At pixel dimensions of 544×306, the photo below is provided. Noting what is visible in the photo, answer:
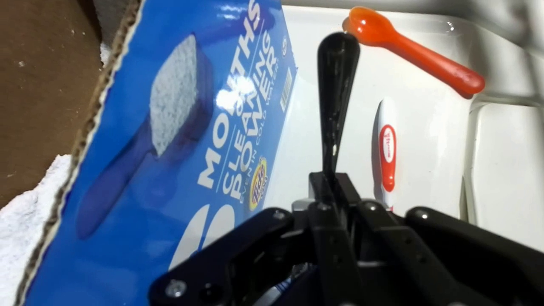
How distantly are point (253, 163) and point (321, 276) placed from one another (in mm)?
181

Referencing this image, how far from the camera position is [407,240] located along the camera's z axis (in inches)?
3.86

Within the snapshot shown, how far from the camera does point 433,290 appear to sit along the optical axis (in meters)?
0.075

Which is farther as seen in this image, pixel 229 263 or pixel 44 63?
pixel 44 63

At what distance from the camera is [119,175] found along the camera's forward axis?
0.358 feet

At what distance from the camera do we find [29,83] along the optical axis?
228mm

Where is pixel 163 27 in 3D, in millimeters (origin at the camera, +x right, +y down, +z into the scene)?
(-41, -48, 117)

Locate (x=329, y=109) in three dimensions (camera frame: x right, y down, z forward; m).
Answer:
(0.027, -0.022, 0.153)

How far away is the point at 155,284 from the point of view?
8.6cm

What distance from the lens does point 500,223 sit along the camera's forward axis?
305mm

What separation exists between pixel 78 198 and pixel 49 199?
0.199 meters

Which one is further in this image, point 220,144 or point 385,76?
point 385,76

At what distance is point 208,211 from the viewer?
189 mm

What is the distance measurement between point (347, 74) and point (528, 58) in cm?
33.8

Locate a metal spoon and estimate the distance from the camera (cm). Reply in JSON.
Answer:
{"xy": [338, 63], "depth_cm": 14.7}

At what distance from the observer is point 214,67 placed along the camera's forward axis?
16.2 centimetres

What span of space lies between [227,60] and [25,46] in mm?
157
